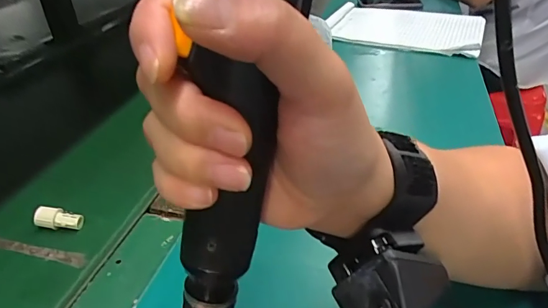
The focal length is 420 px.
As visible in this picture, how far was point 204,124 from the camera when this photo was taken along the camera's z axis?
139 mm

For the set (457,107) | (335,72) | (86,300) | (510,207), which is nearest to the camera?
(335,72)

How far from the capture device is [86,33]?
0.853 meters

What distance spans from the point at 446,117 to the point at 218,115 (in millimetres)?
819

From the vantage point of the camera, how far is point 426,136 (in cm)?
89.8

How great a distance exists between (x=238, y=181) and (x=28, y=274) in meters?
0.310

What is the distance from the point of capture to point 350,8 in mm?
911

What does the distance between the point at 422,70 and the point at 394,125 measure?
5.54 inches

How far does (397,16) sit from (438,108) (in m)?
0.231

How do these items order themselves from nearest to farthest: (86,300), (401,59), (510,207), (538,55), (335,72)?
(335,72)
(510,207)
(86,300)
(401,59)
(538,55)

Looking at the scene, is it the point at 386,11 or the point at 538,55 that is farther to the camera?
the point at 538,55

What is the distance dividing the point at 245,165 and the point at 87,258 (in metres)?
0.287

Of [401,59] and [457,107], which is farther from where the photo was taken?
[457,107]

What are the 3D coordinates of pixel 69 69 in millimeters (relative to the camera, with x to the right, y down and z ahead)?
(-401, -165, 816)

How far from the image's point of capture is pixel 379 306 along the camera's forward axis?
0.555 ft

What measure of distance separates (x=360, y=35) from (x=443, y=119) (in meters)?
0.257

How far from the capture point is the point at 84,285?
340 millimetres

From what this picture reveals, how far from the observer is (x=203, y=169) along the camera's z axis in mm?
146

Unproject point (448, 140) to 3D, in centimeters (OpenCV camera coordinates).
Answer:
(38.1, -3.0, 90.6)

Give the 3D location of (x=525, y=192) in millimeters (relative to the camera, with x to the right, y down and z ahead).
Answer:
(159, 24, 262)

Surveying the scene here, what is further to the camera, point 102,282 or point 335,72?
point 102,282

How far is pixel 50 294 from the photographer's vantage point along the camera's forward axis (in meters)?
0.342

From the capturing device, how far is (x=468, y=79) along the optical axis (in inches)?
31.52
